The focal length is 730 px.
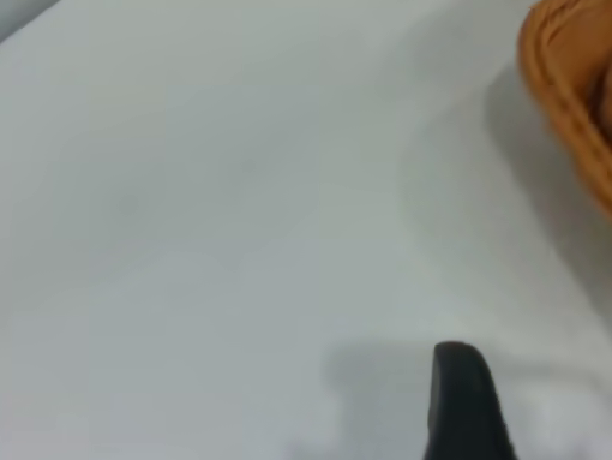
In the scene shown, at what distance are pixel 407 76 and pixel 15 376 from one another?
299 millimetres

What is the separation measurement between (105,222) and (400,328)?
0.634 ft

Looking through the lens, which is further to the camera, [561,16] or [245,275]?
[245,275]

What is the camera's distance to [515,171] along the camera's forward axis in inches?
16.77

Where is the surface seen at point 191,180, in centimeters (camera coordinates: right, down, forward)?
(-7.1, -3.1, 45.8)

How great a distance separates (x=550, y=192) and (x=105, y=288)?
271 millimetres

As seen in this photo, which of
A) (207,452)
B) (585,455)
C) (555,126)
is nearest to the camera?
(555,126)

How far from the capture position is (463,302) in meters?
0.418

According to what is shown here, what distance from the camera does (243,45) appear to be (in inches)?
18.48

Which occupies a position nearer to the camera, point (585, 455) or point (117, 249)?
point (585, 455)

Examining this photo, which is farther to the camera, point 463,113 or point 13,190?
point 13,190

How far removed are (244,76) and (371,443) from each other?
0.236 metres

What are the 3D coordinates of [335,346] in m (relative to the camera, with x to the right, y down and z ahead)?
(0.017, 0.068, 0.425)

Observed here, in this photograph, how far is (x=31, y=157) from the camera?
47.8 centimetres

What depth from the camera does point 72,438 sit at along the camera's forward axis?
44.0cm

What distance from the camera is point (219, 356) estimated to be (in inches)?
17.12

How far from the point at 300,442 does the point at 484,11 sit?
27.9 cm

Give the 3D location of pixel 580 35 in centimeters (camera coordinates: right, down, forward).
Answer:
(14.1, -10.0, 37.8)

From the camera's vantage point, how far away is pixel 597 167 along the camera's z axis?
33.6cm

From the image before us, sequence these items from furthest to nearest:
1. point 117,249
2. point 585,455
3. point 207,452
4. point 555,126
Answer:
1. point 117,249
2. point 207,452
3. point 585,455
4. point 555,126

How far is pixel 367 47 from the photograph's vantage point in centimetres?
45.5

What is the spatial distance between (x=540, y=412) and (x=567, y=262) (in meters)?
0.084

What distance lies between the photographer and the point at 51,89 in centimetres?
48.6
